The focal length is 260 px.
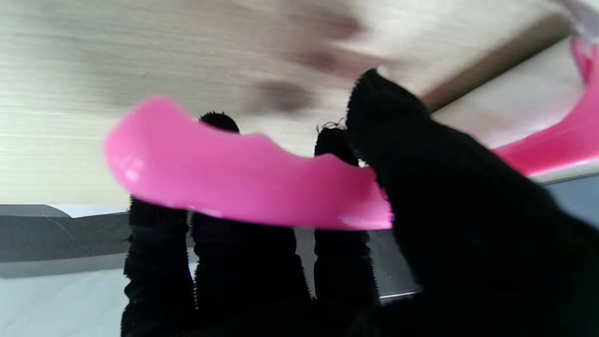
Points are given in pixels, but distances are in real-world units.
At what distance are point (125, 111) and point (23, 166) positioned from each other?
0.120m

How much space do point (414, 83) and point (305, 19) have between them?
2.43 inches

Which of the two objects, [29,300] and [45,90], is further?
[29,300]

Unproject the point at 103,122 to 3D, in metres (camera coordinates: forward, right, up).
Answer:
(0.127, -0.095, 0.025)

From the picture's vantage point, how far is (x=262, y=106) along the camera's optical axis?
0.124 metres

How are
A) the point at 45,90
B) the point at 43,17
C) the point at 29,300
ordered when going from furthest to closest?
the point at 29,300 → the point at 45,90 → the point at 43,17

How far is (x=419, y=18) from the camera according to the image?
8.2cm

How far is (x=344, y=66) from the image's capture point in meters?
0.101

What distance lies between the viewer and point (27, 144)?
0.469 feet

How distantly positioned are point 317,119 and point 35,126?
0.142m

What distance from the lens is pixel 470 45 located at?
95mm

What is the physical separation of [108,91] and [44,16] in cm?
3.6

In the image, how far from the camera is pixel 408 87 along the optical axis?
0.118m

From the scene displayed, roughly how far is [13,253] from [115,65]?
426mm

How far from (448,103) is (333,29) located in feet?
0.280

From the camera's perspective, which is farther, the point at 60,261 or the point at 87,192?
the point at 60,261

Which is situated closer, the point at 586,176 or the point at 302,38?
the point at 302,38

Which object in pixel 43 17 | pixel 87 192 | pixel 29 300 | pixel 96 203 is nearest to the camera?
pixel 43 17

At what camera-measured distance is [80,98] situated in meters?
0.109

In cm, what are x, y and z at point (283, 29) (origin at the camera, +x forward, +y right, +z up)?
(8.2, -0.3, 4.6)

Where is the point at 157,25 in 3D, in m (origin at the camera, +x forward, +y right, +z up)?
(0.078, -0.041, 0.045)

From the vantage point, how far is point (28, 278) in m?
0.335

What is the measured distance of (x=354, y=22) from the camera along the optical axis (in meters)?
0.082
